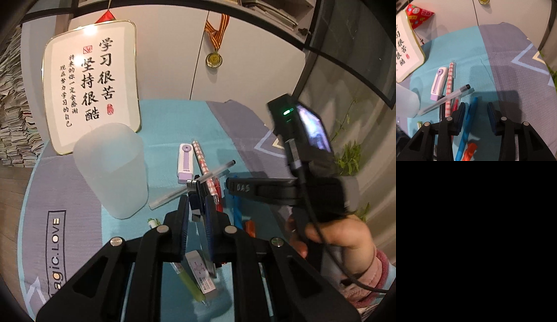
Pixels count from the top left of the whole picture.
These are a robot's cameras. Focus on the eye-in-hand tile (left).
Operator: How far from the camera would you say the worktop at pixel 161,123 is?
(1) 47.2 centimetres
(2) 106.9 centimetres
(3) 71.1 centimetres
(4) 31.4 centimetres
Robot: 4
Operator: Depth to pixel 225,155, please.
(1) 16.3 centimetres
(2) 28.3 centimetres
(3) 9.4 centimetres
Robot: 2
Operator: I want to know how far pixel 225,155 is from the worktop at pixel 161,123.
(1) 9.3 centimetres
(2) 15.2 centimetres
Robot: 2
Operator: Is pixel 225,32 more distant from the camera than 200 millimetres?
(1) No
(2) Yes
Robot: 2
